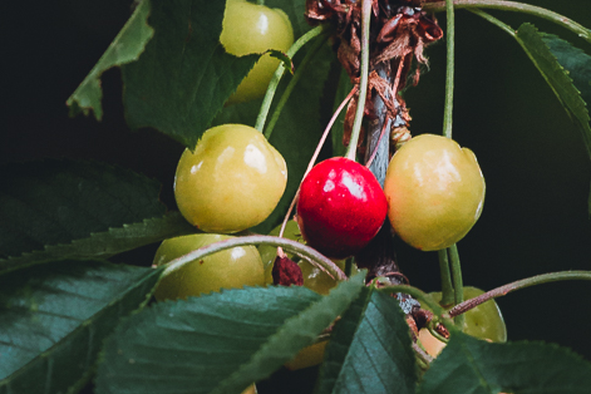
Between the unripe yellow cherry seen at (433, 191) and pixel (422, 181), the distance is 3 mm.
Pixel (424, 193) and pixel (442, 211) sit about 5 mm from each other.
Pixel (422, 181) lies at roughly 227 mm from the camera.
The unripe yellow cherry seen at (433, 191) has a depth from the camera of 227 mm.
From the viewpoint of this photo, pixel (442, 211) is 227 mm away.
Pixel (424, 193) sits 227 mm from the camera.
